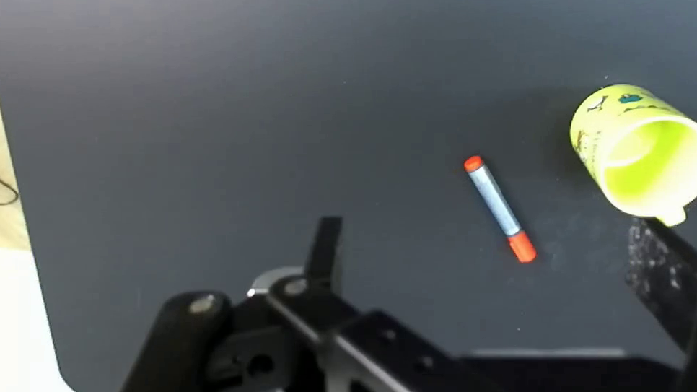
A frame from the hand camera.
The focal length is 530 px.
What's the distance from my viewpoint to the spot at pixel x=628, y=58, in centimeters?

45.2 centimeters

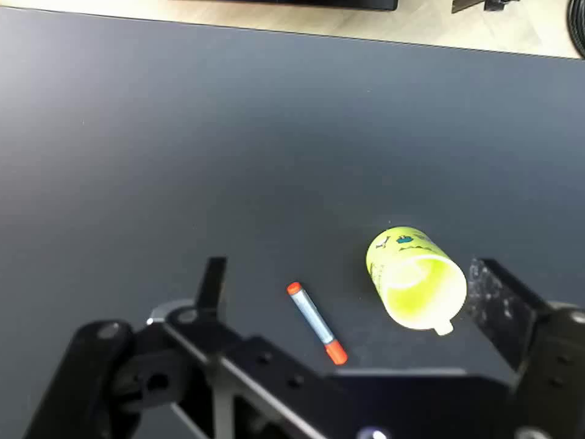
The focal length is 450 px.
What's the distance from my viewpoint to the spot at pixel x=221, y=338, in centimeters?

10.3 centimeters

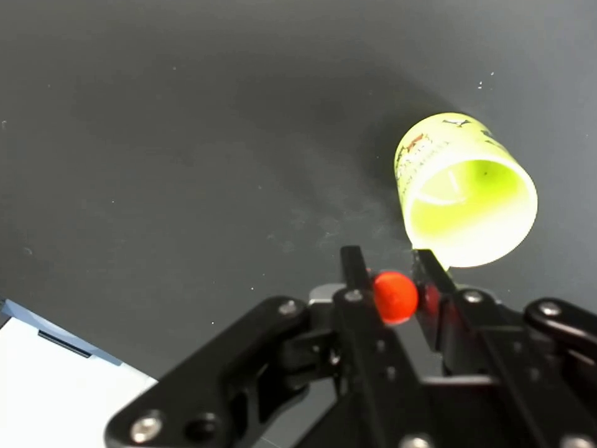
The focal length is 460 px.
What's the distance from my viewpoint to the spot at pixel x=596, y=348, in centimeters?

10.5 centimeters

